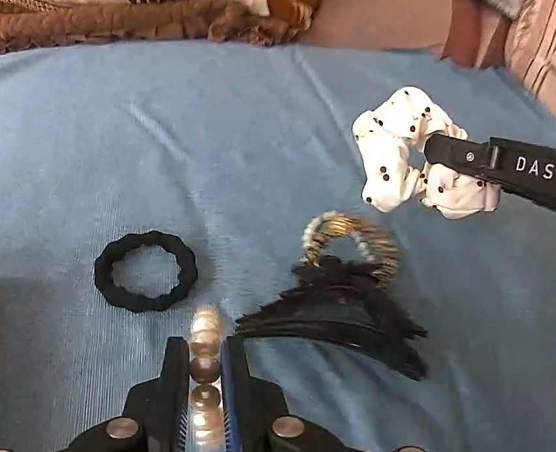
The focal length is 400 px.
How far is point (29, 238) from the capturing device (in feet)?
0.698

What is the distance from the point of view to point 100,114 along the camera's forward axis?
1.009 ft

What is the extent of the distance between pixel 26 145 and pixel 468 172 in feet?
1.003

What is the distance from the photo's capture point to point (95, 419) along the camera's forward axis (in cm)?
15.7

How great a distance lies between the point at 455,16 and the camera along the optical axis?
565 millimetres

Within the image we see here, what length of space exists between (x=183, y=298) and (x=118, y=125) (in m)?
0.170

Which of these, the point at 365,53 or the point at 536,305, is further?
the point at 365,53

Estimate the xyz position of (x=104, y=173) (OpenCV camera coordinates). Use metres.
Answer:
(-0.122, -0.038, 0.263)

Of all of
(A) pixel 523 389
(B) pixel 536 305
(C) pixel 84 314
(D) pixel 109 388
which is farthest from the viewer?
(B) pixel 536 305

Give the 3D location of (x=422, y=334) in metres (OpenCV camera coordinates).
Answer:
(0.082, 0.058, 0.208)

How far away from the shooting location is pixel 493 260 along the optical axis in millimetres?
297

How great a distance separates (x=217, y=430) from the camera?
0.116 meters

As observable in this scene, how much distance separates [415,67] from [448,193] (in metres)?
0.397

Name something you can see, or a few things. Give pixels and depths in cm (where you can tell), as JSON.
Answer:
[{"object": "pearl bracelet", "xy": [203, 368]}, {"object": "gold bead bracelet", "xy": [355, 231]}, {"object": "blue cloth", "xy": [14, 172], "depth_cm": 24.5}, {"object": "black hair tie", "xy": [146, 279]}]

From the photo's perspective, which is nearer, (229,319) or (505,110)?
(229,319)

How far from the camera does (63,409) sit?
0.155 m

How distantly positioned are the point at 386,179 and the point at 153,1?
1.173 feet

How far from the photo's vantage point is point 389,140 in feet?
0.729
